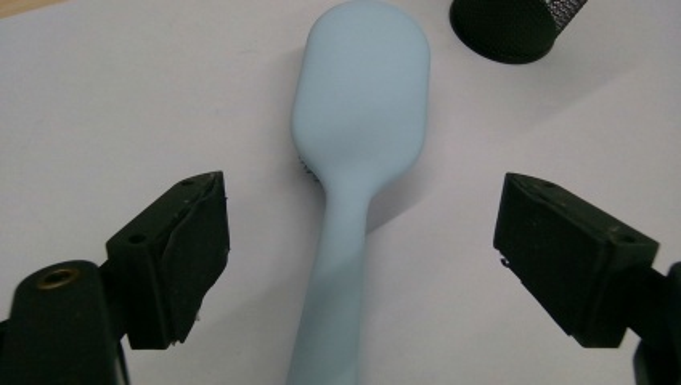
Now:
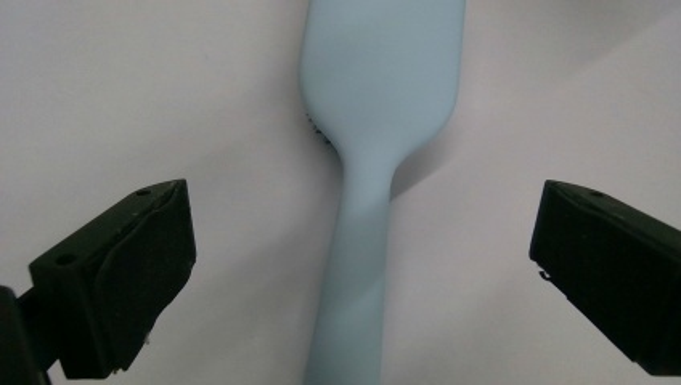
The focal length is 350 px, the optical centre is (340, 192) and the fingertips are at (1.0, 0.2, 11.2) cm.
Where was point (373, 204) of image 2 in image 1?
[351, 223]
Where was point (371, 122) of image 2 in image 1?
[349, 157]
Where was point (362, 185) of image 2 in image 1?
[341, 208]
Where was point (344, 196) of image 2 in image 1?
[324, 219]
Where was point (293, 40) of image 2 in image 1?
[290, 97]
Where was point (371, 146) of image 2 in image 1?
[349, 177]
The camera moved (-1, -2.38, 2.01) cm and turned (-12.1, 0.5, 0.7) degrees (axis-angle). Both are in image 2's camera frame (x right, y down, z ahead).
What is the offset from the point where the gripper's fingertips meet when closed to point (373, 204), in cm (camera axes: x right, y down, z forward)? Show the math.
Same point in image 1: (351, 223)
Lens distortion: small
With the camera's turn undone = (351, 223) rotated by (12.1, -0.5, -0.7) degrees = (348, 149)
Shift in y = 149 - 204 = -55 px
Pixels from centre = 149 - 192 = -43 px
Depth = (focal length · move down - pixels from centre · move ahead) / shift = (350 · (-2.38) - (-43) · 2.01) / (-55) = (-833 - (-86.43)) / (-55) = -746.57 / (-55) = 13.6 cm
Right of the camera = (x - centre x) · depth / focal length = (373 - 340) · 13.6 / 350 = 1.3 cm
Down from the camera = (y - centre y) · depth / focal length = (204 - 192) · 13.6 / 350 = 0.5 cm
From the fingertips = (right, down, depth) - fingertips = (1.3, 0.5, 13.6) - (1.0, 0.2, 11.2) = (0.3, 0.3, 2.4) cm
Is that point where the fingertips would close? no
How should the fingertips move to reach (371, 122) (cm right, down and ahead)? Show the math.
Same point in image 1: (349, 157)
Lens distortion: small
With the camera's turn undone = (349, 157) rotated by (12.1, -0.5, -0.7) degrees = (345, 79)
Shift in y = 79 - 122 = -43 px
Pixels from centre = 79 - 192 = -113 px
Depth = (focal length · move down - pixels from centre · move ahead) / shift = (350 · (-2.38) - (-113) · 2.01) / (-43) = (-833 - (-227.13)) / (-43) = -605.87 / (-43) = 14.1 cm
Right of the camera = (x - centre x) · depth / focal length = (371 - 340) · 14.1 / 350 = 1.2 cm
Down from the camera = (y - centre y) · depth / focal length = (122 - 192) · 14.1 / 350 = -2.8 cm
From the fingertips = (right, down, depth) - fingertips = (1.2, -2.8, 14.1) - (1.0, 0.2, 11.2) = (0.2, -3.0, 2.9) cm
Is that point where the fingertips would close? no
